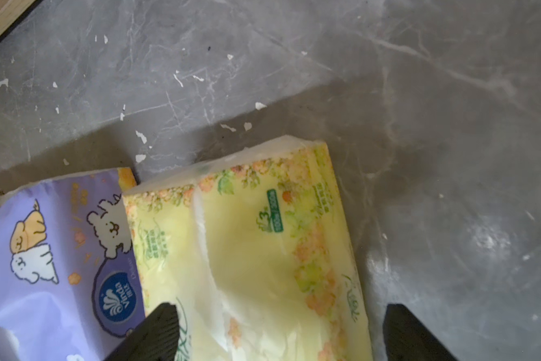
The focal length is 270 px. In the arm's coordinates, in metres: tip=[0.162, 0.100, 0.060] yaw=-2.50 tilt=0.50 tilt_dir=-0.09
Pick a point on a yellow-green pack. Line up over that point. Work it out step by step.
Yellow-green pack: at (258, 254)
Going straight down, the gripper lands at: (278, 318)
Gap right in the picture ≈ -0.008 m
Gap up in the picture ≈ 0.020 m
Picture right, in the arm's axes = (cos(yaw), sin(yaw)) = (cos(-2.50), sin(-2.50)) = (-0.801, -0.598)
Picture up, in the arm's axes = (-sin(yaw), cos(yaw)) = (0.598, -0.801)
Move = gap right × picture right + gap up × picture up = -0.008 × (-0.801, -0.598) + 0.020 × (0.598, -0.801) = (0.018, -0.011) m
Target = tip + move = (0.162, 0.100) + (0.018, -0.011) = (0.180, 0.089) m
Length of the move = √(0.018² + (-0.011)²) = 0.021 m
Lined up before the move (within 0.02 m)? 0.021 ≥ 0.02, so no
